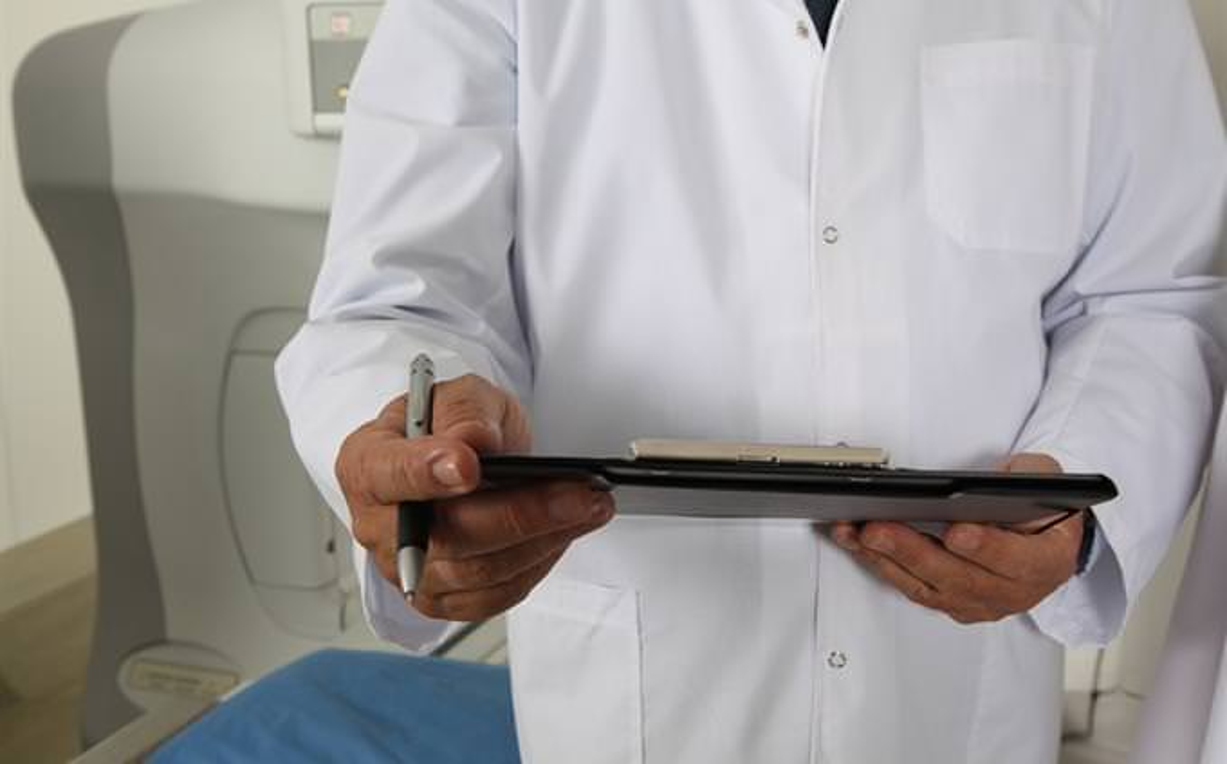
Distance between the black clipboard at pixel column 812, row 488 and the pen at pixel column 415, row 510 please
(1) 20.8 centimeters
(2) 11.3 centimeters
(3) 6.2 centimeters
(1)
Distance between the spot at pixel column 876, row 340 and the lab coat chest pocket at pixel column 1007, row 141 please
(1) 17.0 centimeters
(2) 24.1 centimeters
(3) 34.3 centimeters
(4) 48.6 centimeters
(1)
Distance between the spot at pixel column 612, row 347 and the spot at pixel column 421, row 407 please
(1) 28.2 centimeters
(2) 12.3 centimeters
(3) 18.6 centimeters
(1)
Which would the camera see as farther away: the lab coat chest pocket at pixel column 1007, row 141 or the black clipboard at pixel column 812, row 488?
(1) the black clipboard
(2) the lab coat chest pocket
(2)
